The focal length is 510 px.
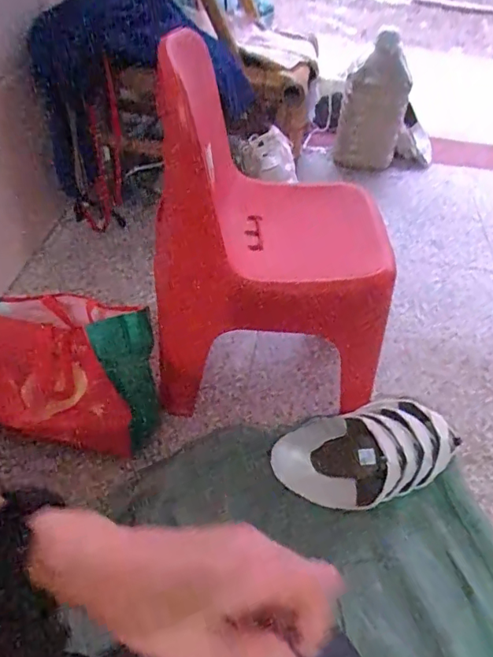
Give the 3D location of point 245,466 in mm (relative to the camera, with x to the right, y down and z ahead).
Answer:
(-2, 250, 915)

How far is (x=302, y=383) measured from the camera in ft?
3.413

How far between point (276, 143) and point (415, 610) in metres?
1.173

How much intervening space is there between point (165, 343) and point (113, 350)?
92 millimetres

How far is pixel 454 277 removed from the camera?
1.370m

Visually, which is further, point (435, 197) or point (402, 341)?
point (435, 197)

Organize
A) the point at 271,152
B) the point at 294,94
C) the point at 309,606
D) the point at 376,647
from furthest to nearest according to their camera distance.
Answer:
1. the point at 294,94
2. the point at 271,152
3. the point at 376,647
4. the point at 309,606

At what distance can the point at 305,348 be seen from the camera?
3.533ft

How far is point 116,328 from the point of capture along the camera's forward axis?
0.868 m

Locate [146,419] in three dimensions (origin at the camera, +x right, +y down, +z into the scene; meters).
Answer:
(-0.185, 0.169, 0.941)

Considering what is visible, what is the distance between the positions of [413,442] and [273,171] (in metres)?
0.876

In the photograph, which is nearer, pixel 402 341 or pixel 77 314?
pixel 77 314

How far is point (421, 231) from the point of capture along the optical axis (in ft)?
5.083

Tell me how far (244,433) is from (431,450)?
0.327 metres

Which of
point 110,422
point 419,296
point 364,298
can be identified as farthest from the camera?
point 419,296

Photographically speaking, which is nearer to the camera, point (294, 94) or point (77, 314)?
point (77, 314)

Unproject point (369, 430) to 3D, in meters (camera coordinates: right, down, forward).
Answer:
(0.207, 0.171, 0.848)

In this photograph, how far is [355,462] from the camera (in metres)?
0.866

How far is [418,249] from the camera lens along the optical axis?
1487mm

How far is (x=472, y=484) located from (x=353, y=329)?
351 mm

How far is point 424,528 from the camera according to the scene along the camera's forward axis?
82.0 cm

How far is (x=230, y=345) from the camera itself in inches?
42.59

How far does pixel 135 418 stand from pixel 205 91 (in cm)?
58.0
